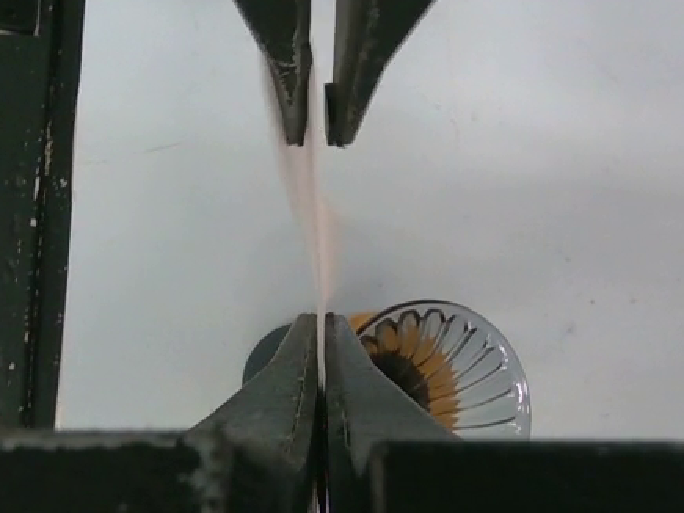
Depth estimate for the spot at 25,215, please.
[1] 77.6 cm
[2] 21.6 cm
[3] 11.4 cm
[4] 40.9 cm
[4] 40.9 cm
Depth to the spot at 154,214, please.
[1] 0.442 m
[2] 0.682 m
[1] 0.442 m
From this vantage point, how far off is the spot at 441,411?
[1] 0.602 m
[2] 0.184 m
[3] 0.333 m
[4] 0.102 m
[3] 0.333 m
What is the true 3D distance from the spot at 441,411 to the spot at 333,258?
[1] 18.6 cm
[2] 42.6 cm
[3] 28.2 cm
[1] 18.6 cm
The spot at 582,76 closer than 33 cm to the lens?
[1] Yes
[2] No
[2] No
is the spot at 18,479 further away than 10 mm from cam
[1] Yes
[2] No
[1] Yes
